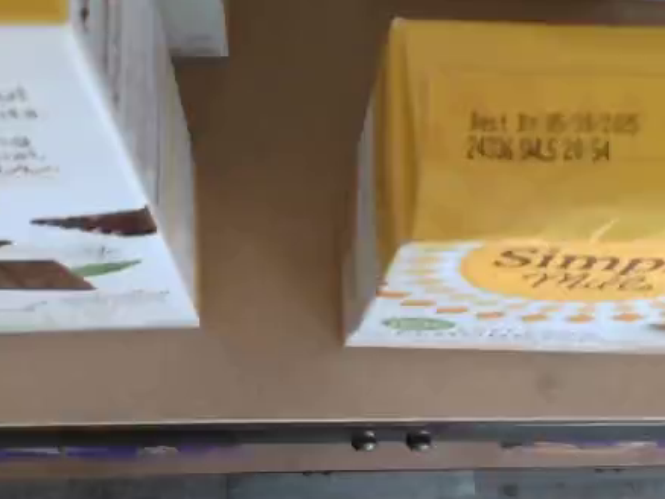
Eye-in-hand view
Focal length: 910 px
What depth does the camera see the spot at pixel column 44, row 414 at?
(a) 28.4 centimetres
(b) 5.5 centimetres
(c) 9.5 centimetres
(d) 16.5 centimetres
a
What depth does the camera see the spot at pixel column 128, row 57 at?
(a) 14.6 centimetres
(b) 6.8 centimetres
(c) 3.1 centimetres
a
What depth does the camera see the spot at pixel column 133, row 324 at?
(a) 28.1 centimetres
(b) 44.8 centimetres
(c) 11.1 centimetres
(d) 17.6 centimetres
a
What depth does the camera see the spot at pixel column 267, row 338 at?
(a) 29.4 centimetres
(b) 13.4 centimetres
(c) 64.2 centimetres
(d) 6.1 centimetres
a
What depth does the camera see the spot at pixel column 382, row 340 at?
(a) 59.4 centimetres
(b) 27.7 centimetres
b
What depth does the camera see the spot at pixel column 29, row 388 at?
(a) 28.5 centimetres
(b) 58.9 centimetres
a
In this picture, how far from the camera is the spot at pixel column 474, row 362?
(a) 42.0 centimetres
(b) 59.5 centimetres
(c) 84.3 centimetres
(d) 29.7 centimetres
d
